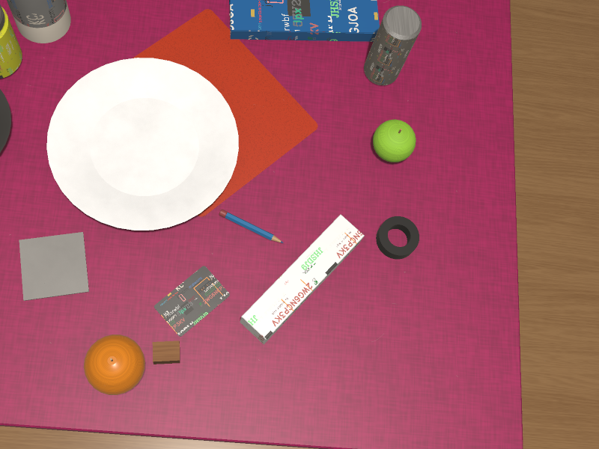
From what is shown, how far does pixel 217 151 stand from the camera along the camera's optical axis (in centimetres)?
107.7

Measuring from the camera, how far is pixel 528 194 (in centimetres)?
195.3

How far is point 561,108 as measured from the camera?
2.044 meters

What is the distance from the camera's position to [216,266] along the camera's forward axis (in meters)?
1.039

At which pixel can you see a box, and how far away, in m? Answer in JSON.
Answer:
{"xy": [301, 279], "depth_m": 1.008}

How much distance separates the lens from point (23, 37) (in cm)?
110.8

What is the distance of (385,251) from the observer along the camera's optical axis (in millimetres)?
1061

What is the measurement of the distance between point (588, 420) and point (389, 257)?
98.7 cm

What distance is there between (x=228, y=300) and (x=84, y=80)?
36.6 centimetres

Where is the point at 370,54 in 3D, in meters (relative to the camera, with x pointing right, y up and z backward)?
(0.101, 0.244, -1.115)

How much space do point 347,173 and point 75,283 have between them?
39.9cm

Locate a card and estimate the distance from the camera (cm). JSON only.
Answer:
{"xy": [192, 301], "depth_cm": 101.9}

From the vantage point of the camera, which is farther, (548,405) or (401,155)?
(548,405)

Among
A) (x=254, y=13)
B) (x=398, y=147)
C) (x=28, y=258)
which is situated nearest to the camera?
(x=28, y=258)

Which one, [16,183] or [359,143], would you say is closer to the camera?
[16,183]

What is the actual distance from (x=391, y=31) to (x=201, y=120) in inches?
11.33

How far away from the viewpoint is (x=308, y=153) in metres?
1.107

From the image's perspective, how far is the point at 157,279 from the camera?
1023mm

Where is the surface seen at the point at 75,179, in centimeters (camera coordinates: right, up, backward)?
(-29.8, 6.0, -103.7)
